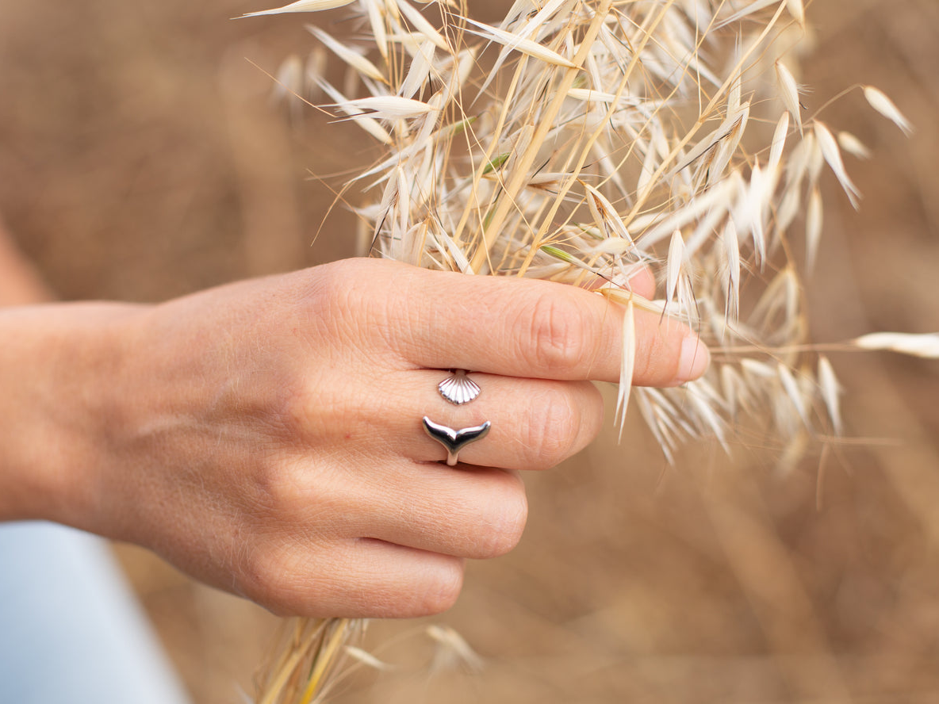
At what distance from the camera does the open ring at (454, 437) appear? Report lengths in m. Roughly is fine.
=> 0.20 m
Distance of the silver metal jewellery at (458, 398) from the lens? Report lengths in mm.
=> 196 mm
